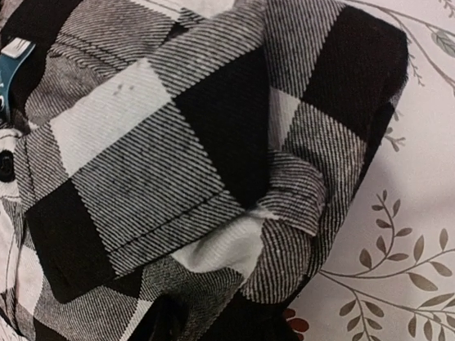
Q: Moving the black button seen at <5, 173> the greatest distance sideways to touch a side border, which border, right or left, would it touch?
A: Right.
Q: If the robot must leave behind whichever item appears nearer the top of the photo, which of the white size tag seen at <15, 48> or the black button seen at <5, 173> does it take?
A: The black button.
